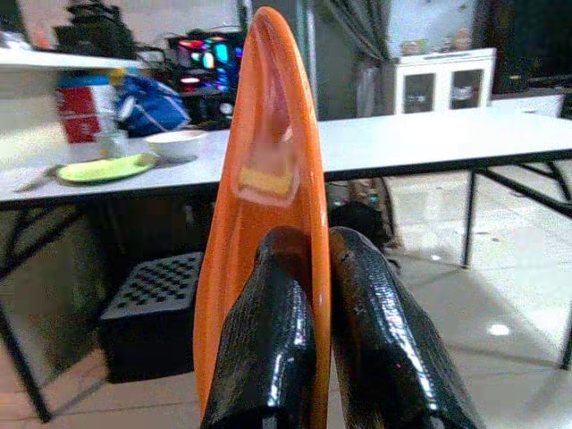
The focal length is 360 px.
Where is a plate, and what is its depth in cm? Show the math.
Position in the image: (112, 169)
Opposite edges: (59, 177), (156, 162)
Apparent span = √((156 − 59)² + (177 − 162)²) = 98 px
True span ≈ 21.7 cm
Depth = focal length × true span ÷ apparent span = 360 × 21.7 ÷ 98 = 79.7 cm
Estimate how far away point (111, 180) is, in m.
0.80
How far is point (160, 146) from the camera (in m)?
0.87
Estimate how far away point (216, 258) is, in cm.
21.6
